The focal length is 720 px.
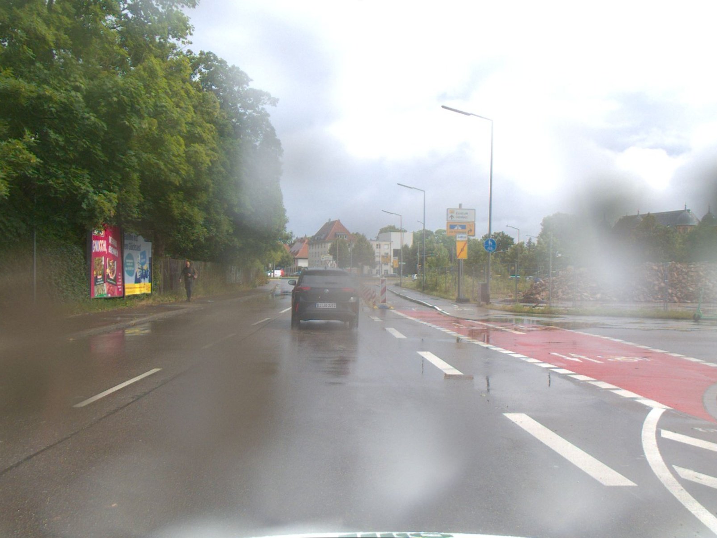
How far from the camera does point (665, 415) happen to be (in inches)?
314

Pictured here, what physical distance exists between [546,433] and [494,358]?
27.1 meters

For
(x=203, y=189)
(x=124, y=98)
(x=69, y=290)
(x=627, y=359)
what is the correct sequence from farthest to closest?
(x=203, y=189)
(x=69, y=290)
(x=124, y=98)
(x=627, y=359)

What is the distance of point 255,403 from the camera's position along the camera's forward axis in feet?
26.7

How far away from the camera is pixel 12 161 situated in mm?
13917

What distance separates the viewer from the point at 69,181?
656 inches

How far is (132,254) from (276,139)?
21.1 meters

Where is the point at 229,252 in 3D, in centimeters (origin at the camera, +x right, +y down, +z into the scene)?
(-831, -102, 4655)

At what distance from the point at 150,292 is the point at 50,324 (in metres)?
13.0

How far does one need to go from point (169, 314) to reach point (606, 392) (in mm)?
17787

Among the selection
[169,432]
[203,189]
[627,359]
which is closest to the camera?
[169,432]

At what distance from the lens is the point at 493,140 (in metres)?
33.5

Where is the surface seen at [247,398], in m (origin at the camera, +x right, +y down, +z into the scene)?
(-1.32, 1.47, 8.64)

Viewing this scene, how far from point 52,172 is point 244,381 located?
9362mm

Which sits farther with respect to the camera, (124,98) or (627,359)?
(124,98)

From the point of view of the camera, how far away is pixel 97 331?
1771 centimetres

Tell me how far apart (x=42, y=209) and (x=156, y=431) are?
12.2 m

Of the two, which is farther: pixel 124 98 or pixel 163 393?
pixel 124 98

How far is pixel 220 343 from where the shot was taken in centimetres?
1508

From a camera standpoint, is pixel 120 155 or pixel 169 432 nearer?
pixel 169 432

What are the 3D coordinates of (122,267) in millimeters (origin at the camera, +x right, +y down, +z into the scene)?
(-9202, -55, 28207)

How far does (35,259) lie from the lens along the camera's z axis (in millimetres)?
19225

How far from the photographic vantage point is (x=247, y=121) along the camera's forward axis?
48.0 meters
